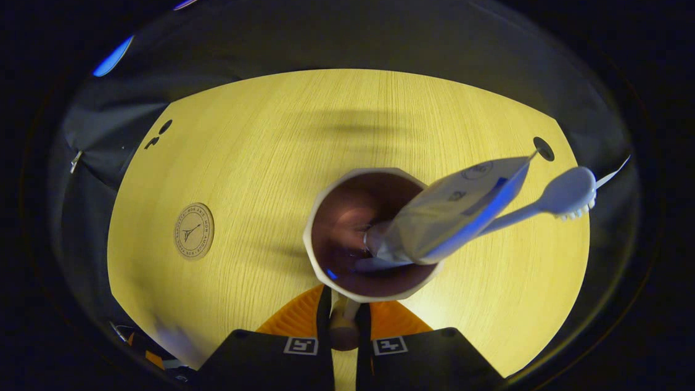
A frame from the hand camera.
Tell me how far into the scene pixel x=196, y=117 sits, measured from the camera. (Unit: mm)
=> Approximately 314 millimeters.
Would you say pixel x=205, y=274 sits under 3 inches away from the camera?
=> No.
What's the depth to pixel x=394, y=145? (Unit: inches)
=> Approximately 9.2 inches.
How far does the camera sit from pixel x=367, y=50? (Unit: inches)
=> Approximately 9.5 inches.
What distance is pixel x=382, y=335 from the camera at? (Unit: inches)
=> Approximately 2.8 inches.
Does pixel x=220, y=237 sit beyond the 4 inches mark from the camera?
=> Yes.
